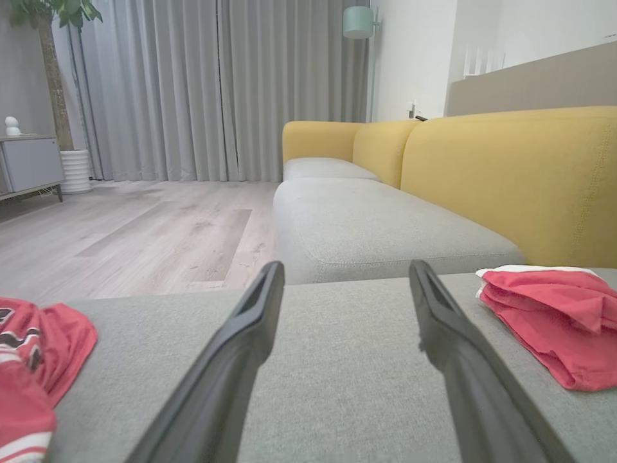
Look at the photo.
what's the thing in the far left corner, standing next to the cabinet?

A potted plant

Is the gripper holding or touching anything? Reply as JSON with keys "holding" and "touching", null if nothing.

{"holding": null, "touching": null}

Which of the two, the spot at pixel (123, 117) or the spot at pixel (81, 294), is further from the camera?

The spot at pixel (123, 117)

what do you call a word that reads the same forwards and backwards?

It's called a palindrome.

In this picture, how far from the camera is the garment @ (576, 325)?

0.26 meters

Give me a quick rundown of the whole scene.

A living room seen from low over a grey upholstered surface, with two open gripper fingers in front and red fabric items on either side. A sofa with grey seats and a yellow back runs along the right. Behind it are a light wood floor, grey curtains, a potted plant and a floor lamp.

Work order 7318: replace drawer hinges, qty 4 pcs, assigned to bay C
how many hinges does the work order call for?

4 pcs

